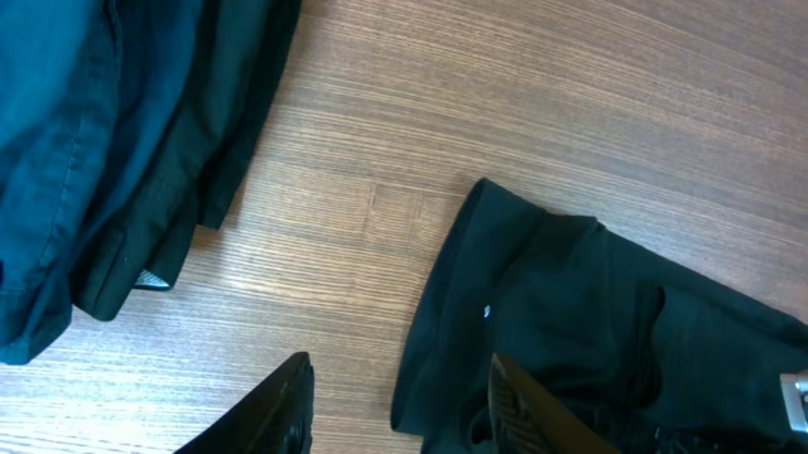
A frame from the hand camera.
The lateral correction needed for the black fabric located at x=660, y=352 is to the right.
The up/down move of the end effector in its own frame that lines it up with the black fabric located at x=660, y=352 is 6.7 inches down.
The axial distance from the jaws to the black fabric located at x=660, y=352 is 7.5 inches.
